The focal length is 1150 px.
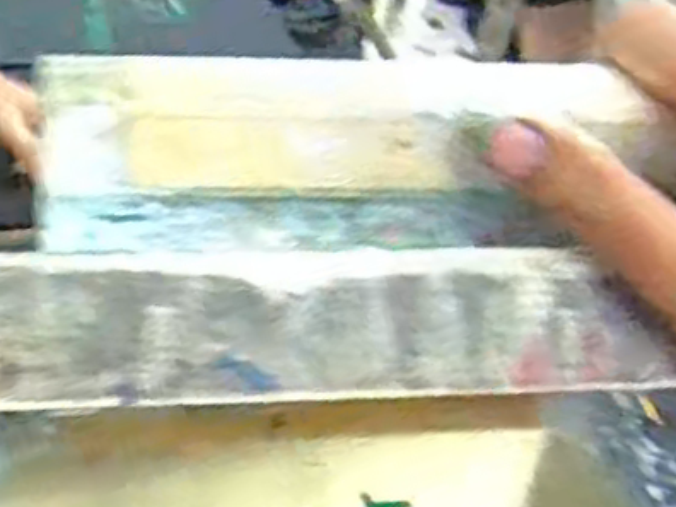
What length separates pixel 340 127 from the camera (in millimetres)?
297

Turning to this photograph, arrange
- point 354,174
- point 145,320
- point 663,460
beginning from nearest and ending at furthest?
point 145,320 < point 354,174 < point 663,460

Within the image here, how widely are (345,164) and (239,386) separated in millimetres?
65

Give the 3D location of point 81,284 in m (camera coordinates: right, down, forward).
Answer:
(-0.062, 0.007, 0.273)

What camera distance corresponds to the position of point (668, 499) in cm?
75.1

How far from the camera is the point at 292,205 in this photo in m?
0.31

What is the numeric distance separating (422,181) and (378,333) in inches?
1.73

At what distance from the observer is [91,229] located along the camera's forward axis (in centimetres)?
30.0

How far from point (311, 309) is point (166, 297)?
0.04m

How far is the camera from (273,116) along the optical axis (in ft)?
0.96

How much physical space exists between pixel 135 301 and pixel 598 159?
0.400 feet

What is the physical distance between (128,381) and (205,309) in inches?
1.00

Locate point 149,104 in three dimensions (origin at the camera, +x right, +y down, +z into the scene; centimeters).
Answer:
(-4.7, -3.7, 28.1)

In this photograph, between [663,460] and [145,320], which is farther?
[663,460]

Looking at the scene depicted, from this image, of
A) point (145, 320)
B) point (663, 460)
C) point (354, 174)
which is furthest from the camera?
point (663, 460)

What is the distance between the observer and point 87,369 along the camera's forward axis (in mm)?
276

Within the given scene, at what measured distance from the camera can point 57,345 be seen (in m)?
0.27

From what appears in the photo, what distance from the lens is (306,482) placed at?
0.74m

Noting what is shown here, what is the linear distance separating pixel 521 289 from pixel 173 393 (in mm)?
92

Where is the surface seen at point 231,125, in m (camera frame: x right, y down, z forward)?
(-0.027, -0.033, 0.291)

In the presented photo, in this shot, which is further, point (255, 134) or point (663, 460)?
point (663, 460)

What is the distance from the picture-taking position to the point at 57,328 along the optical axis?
0.27m

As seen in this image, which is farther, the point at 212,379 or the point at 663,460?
the point at 663,460
